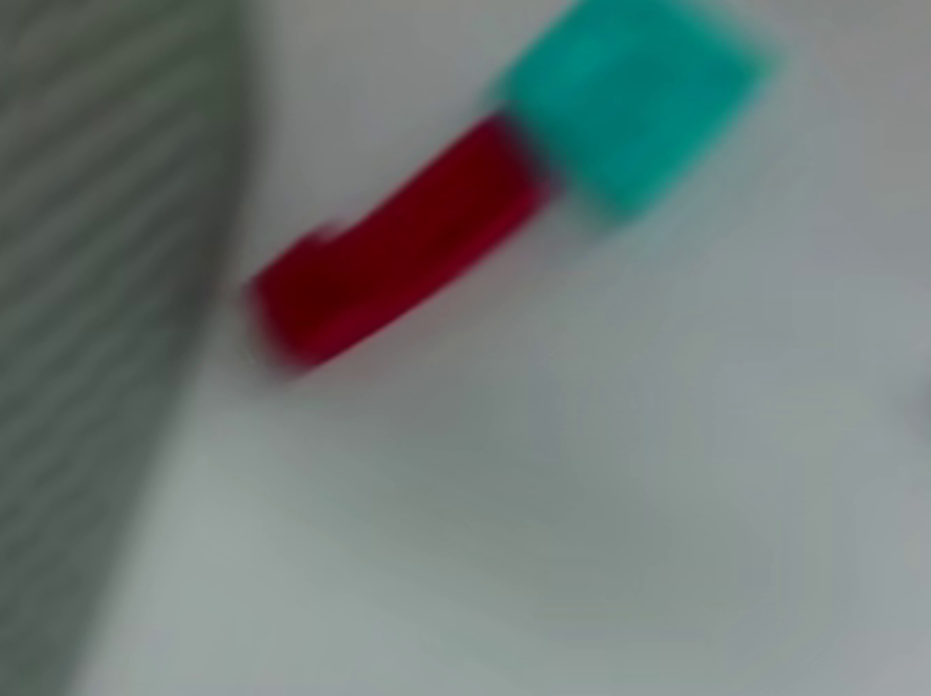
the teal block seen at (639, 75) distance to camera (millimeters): 273
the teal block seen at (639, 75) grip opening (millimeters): 36
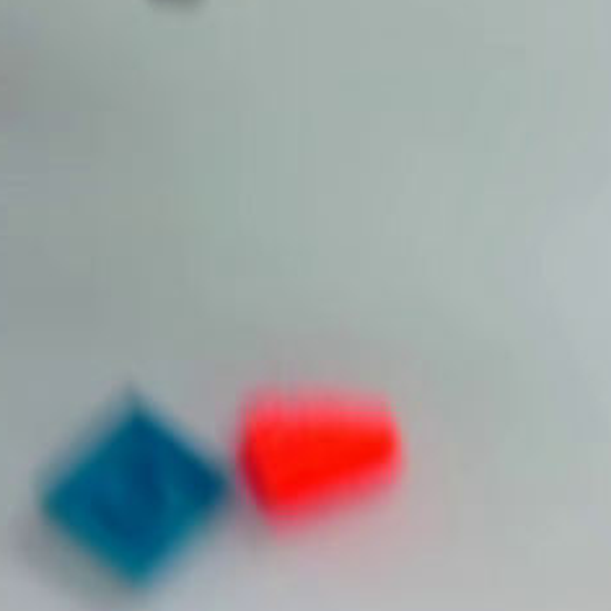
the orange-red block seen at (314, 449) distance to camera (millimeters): 337
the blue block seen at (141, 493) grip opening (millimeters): 28
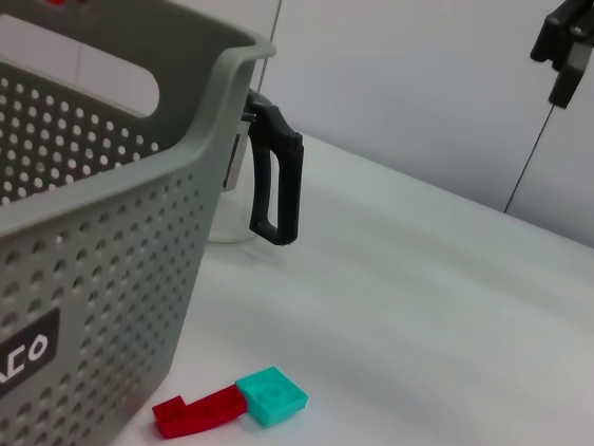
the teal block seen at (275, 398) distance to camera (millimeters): 368
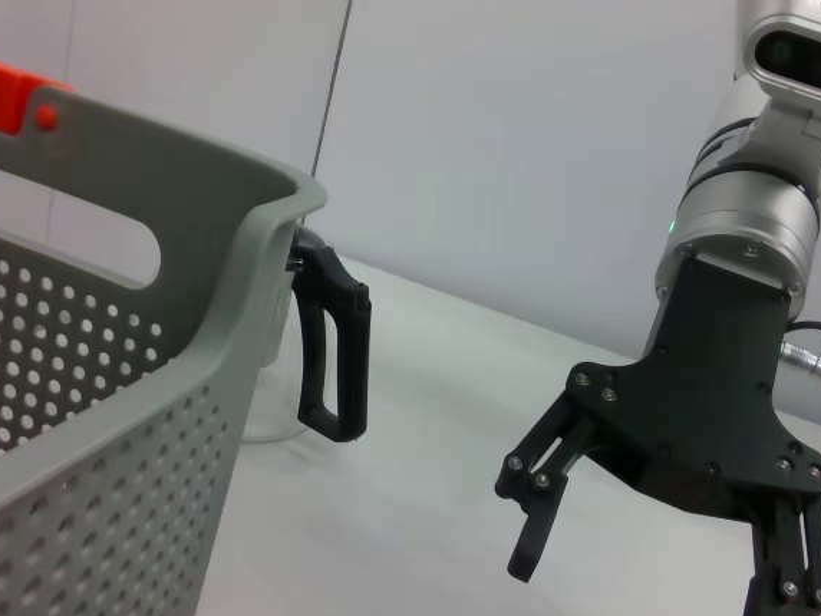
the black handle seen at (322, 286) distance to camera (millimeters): 472
